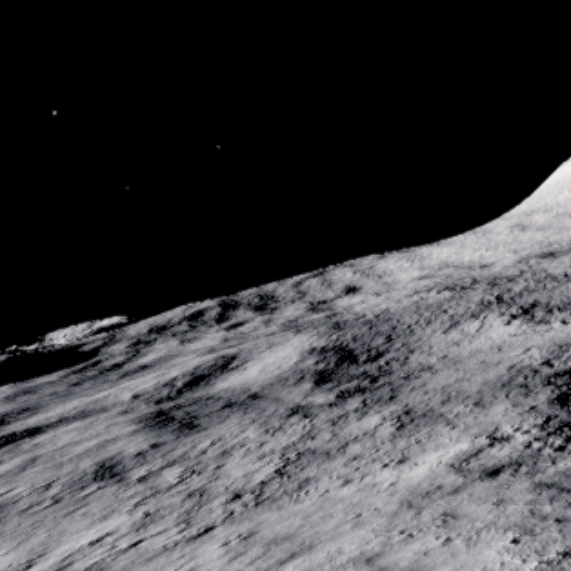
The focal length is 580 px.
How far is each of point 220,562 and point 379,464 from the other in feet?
26.9

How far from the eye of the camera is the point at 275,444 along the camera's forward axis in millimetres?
29183

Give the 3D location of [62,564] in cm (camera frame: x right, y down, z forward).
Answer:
(-672, 875, 1882)

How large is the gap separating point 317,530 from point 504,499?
14.4 feet

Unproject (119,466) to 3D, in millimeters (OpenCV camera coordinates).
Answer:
(-9404, 10779, 35344)

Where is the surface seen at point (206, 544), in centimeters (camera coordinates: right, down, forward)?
(-195, 681, 1524)

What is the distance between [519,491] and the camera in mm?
10833

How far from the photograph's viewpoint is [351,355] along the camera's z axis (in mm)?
55751

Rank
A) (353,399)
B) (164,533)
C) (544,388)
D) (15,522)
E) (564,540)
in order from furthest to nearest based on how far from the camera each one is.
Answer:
1. (353,399)
2. (15,522)
3. (544,388)
4. (164,533)
5. (564,540)

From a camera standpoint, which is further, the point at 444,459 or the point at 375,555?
the point at 444,459

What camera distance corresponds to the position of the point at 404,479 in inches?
619

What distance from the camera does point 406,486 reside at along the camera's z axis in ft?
48.0

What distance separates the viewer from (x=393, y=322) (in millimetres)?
67306

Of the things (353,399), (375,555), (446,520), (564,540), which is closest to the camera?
(564,540)

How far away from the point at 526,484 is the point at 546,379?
1829 centimetres

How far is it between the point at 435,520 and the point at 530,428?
393 inches

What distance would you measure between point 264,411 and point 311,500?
24240mm

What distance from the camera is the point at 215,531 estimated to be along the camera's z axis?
653 inches

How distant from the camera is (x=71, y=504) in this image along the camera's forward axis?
29060 millimetres

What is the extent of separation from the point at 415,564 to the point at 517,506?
2735 millimetres

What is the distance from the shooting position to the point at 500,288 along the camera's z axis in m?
69.9

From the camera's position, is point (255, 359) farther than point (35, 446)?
Yes

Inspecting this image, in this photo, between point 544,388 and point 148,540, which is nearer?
point 148,540
